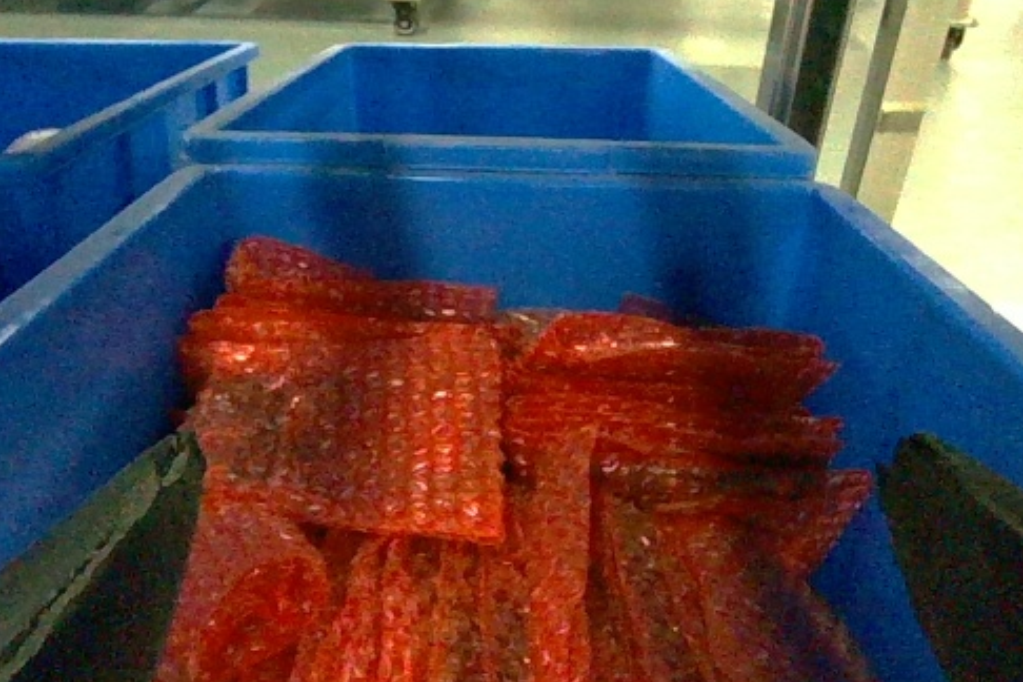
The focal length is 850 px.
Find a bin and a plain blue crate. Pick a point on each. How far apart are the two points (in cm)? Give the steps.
Bin: at (64, 371), depth ~ 30.3 cm
Plain blue crate: at (426, 108), depth ~ 91.7 cm
Difference across the image ~ 23.6 cm
Depth difference = 91.7 - 30.3 = 61.4 cm
Straight-line distance = sqrt(difference across the image**2 + depth difference**2) = sqrt(23.6**2 + 61.4**2) = 65.8 cm
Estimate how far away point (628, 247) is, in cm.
47.3
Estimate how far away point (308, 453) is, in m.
0.340
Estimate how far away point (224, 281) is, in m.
0.461
